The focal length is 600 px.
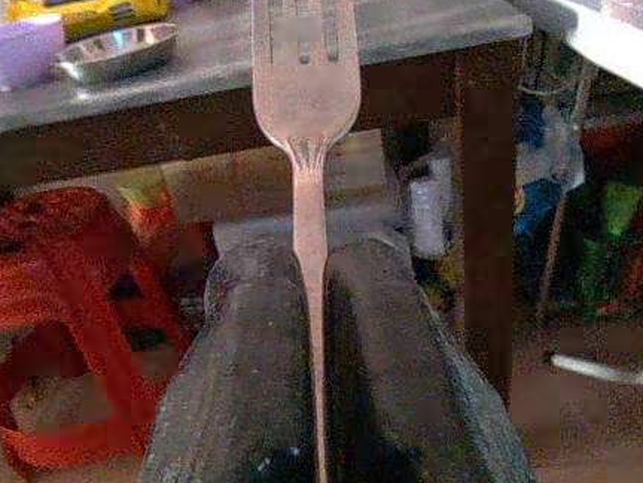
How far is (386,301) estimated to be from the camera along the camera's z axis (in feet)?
0.249

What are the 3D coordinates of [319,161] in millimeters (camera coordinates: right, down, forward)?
(-1, -16, 122)

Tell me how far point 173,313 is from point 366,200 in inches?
18.39

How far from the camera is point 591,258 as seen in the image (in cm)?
109.2

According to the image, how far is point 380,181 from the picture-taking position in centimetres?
121.8

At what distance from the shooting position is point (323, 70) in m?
0.133

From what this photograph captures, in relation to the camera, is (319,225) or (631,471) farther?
(631,471)

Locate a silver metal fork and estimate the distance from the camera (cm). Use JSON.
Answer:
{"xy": [305, 93], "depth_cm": 13.0}

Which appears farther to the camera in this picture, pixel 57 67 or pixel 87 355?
pixel 87 355

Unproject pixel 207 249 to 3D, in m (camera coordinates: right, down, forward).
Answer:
(-0.245, 0.017, 1.290)

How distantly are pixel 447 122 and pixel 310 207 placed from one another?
0.604 meters

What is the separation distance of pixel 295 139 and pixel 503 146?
1.946 feet

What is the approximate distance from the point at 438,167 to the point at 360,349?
1.141 meters

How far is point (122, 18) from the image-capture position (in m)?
0.896

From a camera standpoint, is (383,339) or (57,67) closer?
(383,339)

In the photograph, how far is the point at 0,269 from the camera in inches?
34.35

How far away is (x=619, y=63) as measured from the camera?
537mm

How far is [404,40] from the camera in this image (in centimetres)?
59.8
